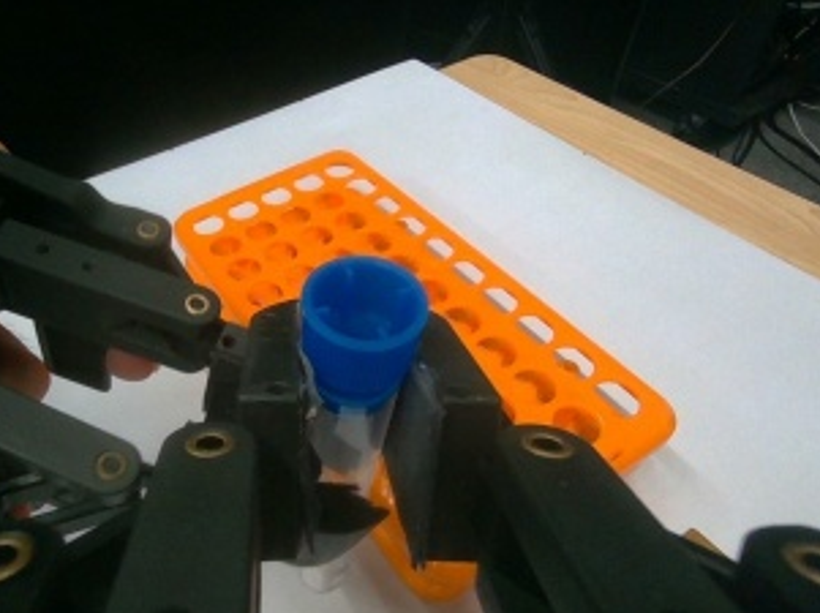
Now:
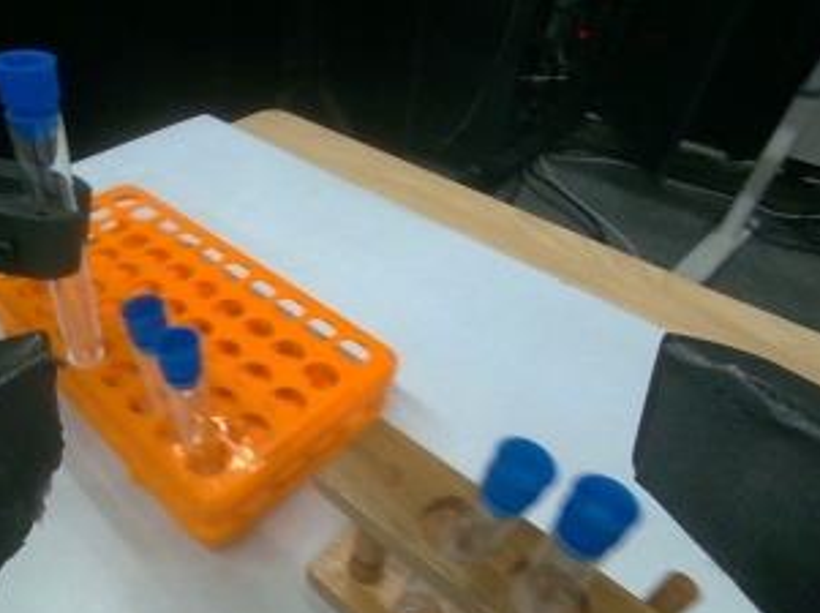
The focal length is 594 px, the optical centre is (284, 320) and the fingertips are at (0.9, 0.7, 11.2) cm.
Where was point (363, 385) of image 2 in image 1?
[632, 447]
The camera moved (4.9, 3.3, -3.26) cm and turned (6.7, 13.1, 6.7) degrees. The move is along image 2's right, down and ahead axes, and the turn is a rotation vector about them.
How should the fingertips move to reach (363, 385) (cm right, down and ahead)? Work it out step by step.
Same point in image 1: (632, 447)
Lens distortion: small
Corrected for the turn = (632, 447) rotated by (-6.7, -13.1, -6.7) degrees = (490, 474)
Disparity in x = 490 - 363 = 127 px
Pixels from centre = 490 - 284 = 206 px
Depth = (focal length · move right - pixels from centre · move ahead) / disparity = (594 · 4.9 - 206 · (-3.26)) / 127 = (2910.6 - (-671.56)) / 127 = 3582.16 / 127 = 28.2 cm
Right of the camera = (x - centre x) · depth / focal length = (363 - 284) · 28.2 / 594 = 3.8 cm
Down from the camera = (y - centre y) · depth / focal length = (385 - 320) · 28.2 / 594 = 3.1 cm
Offset = (right, down, depth) - fingertips = (3.8, 3.1, 28.2) - (0.9, 0.7, 11.2) = (2.9, 2.4, 17.0) cm
Between the fingers? no
